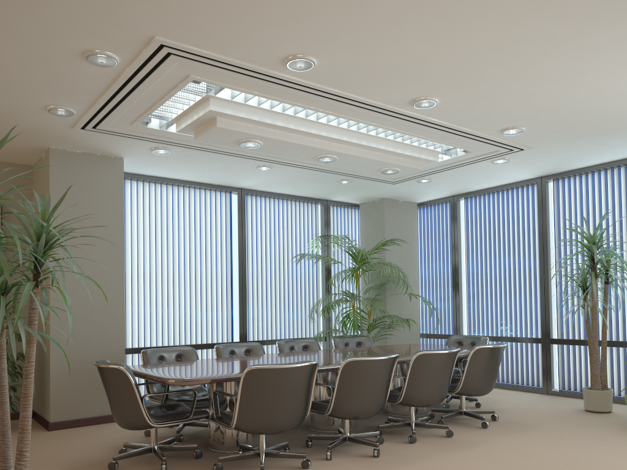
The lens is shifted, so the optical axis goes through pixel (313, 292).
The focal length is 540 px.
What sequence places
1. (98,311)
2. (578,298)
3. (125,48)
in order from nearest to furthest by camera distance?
(125,48) → (98,311) → (578,298)

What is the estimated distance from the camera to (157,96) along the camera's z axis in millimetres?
4486

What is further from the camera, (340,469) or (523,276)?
(523,276)

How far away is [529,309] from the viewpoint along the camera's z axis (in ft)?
25.8

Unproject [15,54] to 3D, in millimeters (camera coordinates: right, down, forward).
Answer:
(-2053, -1639, 3721)

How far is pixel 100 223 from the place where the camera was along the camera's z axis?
6.10m

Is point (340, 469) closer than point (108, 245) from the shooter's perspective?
Yes

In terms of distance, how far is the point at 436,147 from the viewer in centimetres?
614

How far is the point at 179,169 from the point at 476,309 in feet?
16.3

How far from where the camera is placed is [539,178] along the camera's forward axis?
24.9 feet

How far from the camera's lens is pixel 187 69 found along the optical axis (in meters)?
3.99

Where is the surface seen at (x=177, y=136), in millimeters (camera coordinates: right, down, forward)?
(-1394, -1600, 5525)

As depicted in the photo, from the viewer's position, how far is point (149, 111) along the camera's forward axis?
4804 millimetres

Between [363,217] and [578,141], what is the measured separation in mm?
3911

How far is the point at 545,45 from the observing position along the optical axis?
371 cm

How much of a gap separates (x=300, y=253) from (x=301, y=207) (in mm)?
742

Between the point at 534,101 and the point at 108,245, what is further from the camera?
the point at 108,245

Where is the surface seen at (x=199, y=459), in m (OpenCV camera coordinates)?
(-0.96, 1.41, 4.54)

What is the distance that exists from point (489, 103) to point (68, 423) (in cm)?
531

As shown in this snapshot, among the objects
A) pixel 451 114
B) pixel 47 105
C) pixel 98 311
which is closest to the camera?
pixel 47 105

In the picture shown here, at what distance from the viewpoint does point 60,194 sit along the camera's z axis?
231 inches

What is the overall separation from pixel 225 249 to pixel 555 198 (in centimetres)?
473

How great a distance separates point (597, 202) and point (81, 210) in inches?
251
